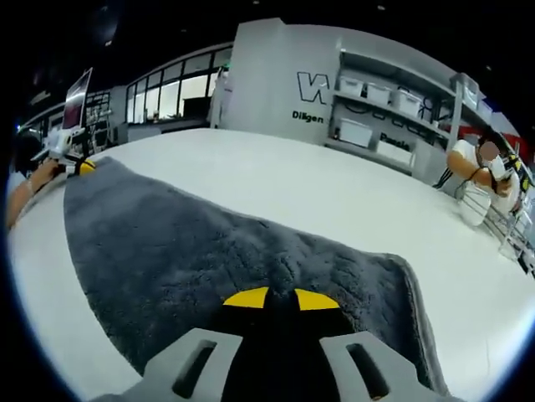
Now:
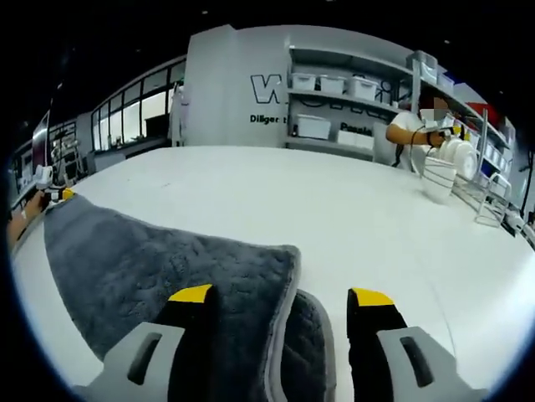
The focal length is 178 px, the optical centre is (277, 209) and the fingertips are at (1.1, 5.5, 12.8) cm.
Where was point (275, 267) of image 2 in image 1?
[386, 276]
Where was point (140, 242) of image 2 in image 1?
[222, 230]
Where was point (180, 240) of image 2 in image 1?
[280, 235]
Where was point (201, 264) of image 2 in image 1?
[318, 267]
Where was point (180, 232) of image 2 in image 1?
[273, 224]
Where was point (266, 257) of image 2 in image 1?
[376, 265]
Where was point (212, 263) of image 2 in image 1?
[329, 267]
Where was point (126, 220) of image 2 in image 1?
[187, 198]
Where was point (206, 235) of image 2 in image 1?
[308, 233]
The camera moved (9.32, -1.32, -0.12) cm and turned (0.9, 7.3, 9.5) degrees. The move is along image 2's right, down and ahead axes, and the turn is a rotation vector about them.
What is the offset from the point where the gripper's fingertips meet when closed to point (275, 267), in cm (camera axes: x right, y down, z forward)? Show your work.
Same point in image 1: (386, 276)
Lens distortion: too large to triangulate
Depth by eye: about 16.0 cm
Right of the camera: about -0.2 cm
Down from the camera: about 5.4 cm
From the fingertips = (right, down, depth) - fingertips = (-0.2, 5.4, 16.0) - (1.1, 5.5, 12.8) = (-1.3, -0.1, 3.2) cm
Between the fingers? no
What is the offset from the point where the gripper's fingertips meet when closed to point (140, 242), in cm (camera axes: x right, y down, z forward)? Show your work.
Same point in image 1: (222, 230)
Lens distortion: too large to triangulate
Depth by eye: about 16.7 cm
Right of the camera: about -16.8 cm
Down from the camera: about 4.1 cm
From the fingertips = (right, down, depth) - fingertips = (-16.8, 4.1, 16.7) - (1.1, 5.5, 12.8) = (-17.9, -1.4, 3.9) cm
Between the fingers? no
